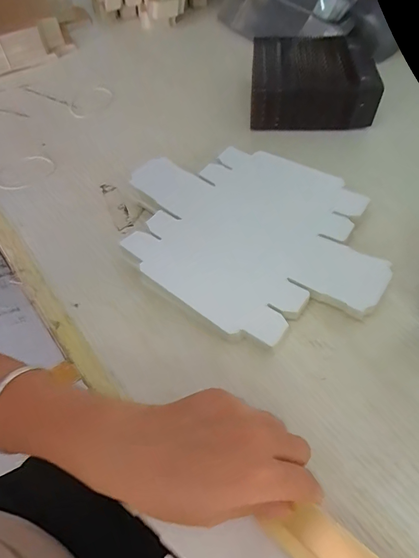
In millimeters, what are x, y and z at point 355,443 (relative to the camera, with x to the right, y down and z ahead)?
(102, 115, 269)

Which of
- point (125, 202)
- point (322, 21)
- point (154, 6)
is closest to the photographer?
point (125, 202)

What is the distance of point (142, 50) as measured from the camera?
1.948 feet

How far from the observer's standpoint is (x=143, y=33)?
0.588 metres

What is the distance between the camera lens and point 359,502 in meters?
0.246

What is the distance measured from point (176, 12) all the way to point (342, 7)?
23.5 cm

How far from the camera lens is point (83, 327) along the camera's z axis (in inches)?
12.78

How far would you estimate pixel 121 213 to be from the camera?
38.8 centimetres

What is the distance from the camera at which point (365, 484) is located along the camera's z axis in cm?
25.3

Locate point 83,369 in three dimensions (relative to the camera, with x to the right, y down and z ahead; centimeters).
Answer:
(-9.8, 7.1, 29.9)

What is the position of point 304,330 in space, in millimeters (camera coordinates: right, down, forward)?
(77, 42, 313)

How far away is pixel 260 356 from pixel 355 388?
75mm

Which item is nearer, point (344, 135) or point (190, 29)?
point (344, 135)

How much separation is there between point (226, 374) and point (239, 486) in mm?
94

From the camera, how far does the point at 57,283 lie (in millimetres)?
350

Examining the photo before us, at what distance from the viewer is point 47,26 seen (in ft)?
1.614

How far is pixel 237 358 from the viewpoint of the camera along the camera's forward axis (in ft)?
0.968

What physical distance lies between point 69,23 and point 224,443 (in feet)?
2.061

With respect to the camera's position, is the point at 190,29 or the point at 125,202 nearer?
the point at 125,202

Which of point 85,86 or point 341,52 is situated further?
point 85,86

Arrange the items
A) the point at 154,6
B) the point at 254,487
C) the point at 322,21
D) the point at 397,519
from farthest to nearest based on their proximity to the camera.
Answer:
the point at 154,6, the point at 322,21, the point at 397,519, the point at 254,487

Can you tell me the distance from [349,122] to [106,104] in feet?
0.984

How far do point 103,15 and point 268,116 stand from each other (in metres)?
0.349
